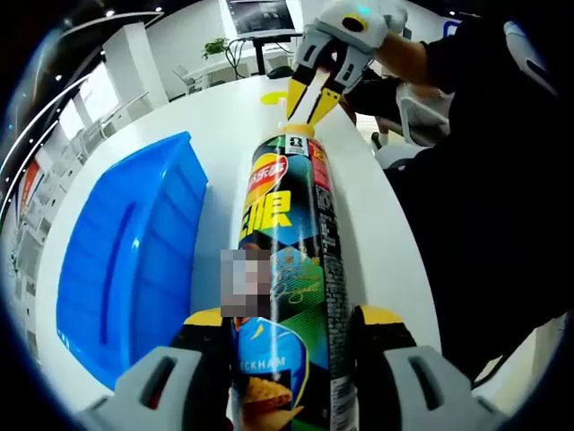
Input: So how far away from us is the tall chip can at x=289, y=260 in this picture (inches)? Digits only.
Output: 3.4
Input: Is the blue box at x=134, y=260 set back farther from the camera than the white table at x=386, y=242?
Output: no
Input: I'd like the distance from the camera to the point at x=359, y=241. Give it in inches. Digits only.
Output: 6.2
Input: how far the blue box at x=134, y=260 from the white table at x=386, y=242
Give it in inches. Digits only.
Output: 7.5
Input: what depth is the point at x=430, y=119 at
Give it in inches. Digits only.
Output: 22.6
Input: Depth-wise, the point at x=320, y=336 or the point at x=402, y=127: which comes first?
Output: point at x=320, y=336
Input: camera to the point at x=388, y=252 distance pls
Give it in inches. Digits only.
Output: 5.9
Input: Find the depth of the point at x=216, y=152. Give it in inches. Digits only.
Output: 10.1
